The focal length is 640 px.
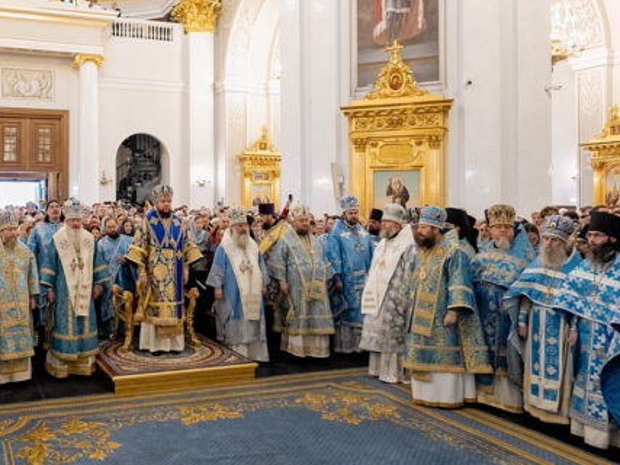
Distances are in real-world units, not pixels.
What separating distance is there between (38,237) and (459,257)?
4941mm

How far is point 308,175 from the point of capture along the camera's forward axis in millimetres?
13582

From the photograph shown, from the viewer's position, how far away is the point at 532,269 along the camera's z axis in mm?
6297

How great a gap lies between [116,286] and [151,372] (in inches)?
57.3

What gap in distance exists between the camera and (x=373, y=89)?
12758mm

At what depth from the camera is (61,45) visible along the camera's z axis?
1649cm

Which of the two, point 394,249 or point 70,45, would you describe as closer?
point 394,249

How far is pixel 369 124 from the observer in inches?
502

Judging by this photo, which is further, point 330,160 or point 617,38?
point 617,38

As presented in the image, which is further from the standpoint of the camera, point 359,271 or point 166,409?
point 359,271

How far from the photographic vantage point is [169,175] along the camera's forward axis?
19.1 meters

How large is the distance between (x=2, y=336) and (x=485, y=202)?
8.85 metres

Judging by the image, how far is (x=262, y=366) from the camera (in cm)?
776

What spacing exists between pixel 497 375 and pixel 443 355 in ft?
1.77

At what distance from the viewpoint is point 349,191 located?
515 inches

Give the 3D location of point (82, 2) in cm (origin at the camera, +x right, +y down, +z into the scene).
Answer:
(-744, -758, 1950)

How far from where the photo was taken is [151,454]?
490cm

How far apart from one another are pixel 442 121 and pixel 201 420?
27.1 ft

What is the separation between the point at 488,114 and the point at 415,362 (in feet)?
22.8

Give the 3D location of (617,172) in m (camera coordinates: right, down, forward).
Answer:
(7.26, -1.57, 18.14)

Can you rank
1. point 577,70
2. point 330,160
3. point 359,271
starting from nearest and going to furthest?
point 359,271 < point 330,160 < point 577,70

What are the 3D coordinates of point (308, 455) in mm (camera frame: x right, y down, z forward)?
(-66, 1700, 5164)

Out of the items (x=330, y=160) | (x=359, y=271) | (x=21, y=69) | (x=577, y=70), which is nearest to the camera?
(x=359, y=271)
